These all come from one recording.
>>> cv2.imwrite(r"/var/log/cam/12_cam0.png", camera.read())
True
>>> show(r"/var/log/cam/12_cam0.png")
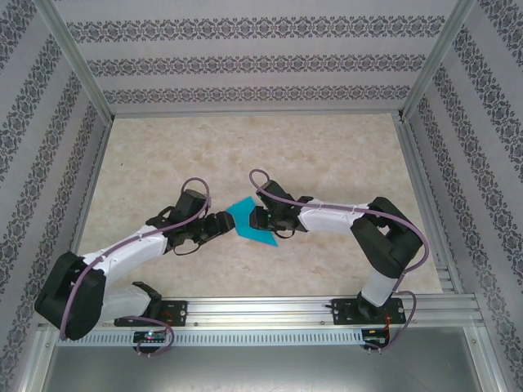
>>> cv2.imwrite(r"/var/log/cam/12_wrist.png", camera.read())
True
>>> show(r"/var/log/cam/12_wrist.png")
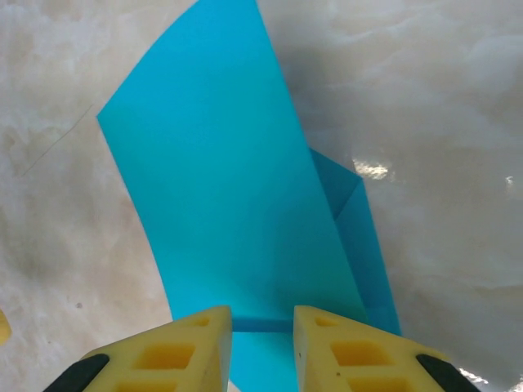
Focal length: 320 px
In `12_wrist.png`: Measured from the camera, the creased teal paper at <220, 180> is 11.2 cm away.
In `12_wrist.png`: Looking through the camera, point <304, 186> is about 9.6 cm away.
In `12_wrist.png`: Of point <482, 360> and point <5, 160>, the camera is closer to point <482, 360>.
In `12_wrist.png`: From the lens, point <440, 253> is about 9.3 cm away.
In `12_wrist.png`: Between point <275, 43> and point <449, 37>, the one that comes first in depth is point <449, 37>.
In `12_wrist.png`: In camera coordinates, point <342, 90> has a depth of 10.2 cm.
